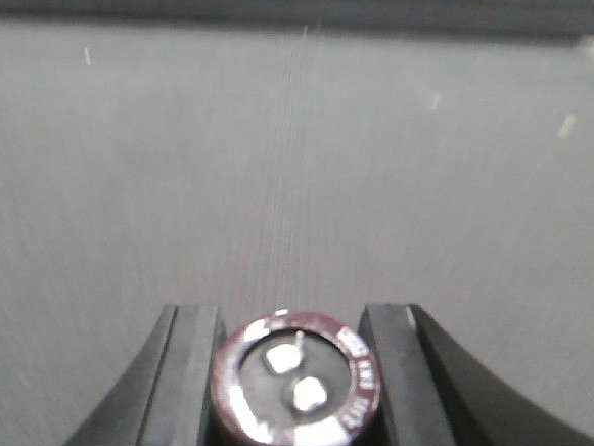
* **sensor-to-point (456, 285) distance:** 9.2 inches.
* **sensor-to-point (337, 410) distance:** 3.4 inches.
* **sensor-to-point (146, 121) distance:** 13.2 inches.
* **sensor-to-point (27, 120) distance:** 12.9 inches.
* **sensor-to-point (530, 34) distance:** 19.8 inches.
